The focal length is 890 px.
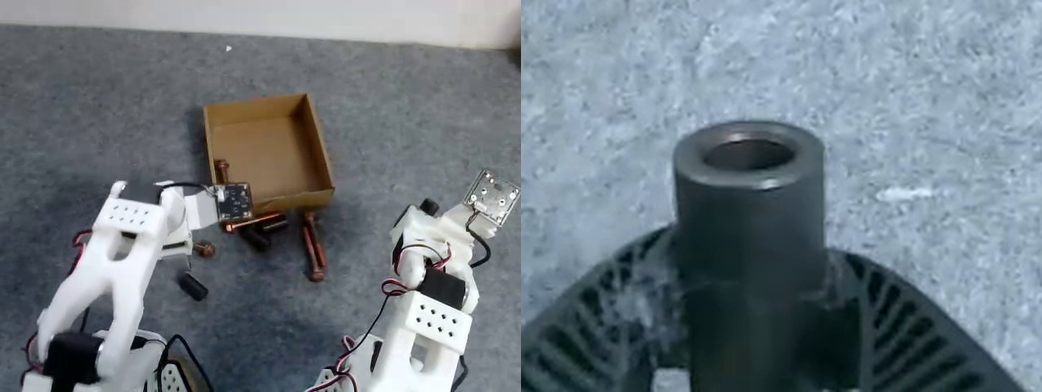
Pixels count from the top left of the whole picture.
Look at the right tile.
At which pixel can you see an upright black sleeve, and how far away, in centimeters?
[747,257], 10.9 centimeters

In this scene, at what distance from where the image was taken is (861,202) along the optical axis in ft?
0.722

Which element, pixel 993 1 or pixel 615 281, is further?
pixel 993 1

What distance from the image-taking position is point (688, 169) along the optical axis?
10.9 cm

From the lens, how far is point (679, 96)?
23.6 cm

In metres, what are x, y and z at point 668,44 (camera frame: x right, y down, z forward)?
(-0.030, -0.041, 0.240)

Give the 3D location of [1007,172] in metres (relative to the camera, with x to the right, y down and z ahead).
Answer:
(0.054, -0.006, 0.216)

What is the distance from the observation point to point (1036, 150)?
0.709 ft

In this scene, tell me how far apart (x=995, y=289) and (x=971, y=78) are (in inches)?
2.07

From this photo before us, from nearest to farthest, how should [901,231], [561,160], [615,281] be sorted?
[615,281] → [901,231] → [561,160]

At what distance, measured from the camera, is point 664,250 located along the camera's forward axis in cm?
12.1

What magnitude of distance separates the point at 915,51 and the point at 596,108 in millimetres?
86

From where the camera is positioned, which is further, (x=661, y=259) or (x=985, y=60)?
(x=985, y=60)

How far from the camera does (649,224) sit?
8.98 inches

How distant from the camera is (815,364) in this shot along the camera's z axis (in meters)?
0.120

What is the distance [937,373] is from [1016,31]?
5.67 inches

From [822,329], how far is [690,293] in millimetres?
18

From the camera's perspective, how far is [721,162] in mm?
118
